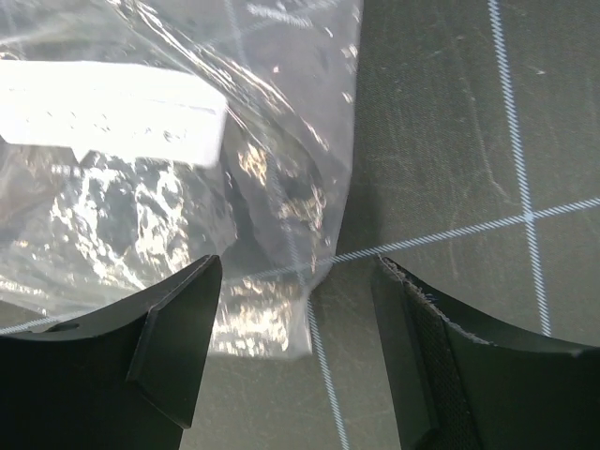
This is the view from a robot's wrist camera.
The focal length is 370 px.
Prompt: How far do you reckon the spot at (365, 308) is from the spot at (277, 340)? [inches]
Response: 1.9 in

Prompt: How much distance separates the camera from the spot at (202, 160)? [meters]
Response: 0.169 m

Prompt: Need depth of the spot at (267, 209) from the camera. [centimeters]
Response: 17.3 cm

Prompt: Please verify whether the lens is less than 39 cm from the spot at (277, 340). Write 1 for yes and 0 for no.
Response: 1

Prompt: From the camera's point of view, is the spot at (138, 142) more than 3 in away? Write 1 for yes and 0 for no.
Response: 1

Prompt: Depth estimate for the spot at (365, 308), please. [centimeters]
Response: 17.5 cm

